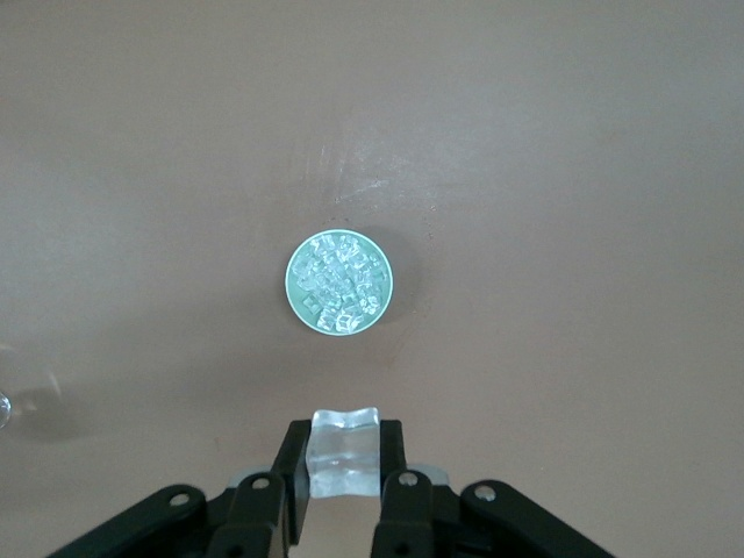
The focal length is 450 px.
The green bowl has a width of 13.4cm.
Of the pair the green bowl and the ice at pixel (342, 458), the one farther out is the green bowl.
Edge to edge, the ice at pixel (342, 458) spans 2.3cm.
